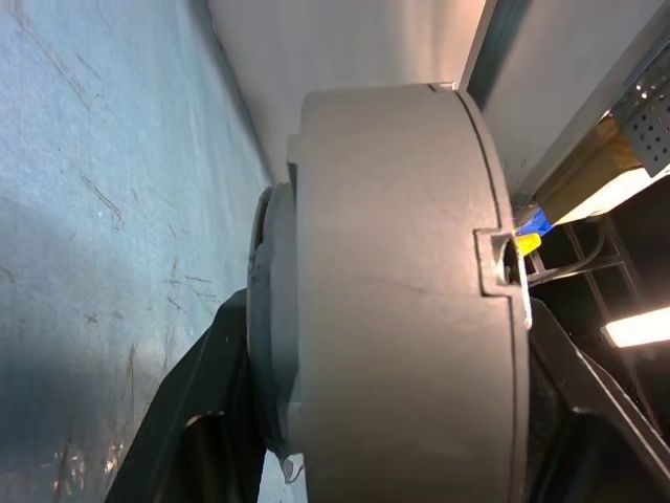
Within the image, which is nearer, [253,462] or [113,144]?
[253,462]

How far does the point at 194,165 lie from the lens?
11.33 inches

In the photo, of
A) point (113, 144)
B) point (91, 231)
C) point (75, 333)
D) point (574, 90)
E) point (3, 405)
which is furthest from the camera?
point (574, 90)

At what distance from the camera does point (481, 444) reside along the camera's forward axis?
6.1 centimetres

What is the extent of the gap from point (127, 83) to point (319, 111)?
0.571 ft

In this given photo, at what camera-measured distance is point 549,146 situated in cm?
70.4

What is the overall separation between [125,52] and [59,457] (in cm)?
19.1

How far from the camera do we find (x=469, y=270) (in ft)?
0.204

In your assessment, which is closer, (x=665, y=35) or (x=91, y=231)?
(x=91, y=231)

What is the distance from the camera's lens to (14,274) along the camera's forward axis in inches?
4.20

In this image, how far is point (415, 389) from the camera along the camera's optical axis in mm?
60

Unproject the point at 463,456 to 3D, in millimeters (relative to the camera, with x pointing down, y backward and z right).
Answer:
(30, -61, 19)

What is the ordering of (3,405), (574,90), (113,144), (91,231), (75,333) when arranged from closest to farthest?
(3,405), (75,333), (91,231), (113,144), (574,90)

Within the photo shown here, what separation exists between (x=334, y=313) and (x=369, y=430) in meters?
0.018

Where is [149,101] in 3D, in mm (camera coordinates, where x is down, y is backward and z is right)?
(-87, -228, -104)

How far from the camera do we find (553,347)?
0.070 meters

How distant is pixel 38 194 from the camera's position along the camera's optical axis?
0.122m

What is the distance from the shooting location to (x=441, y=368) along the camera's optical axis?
60mm

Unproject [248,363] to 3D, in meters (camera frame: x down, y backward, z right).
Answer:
(0.019, -0.071, -0.015)

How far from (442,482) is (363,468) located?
0.040 ft

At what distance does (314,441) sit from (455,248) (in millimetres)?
36

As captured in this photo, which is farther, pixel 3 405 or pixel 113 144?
pixel 113 144

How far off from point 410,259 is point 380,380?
1.8 centimetres
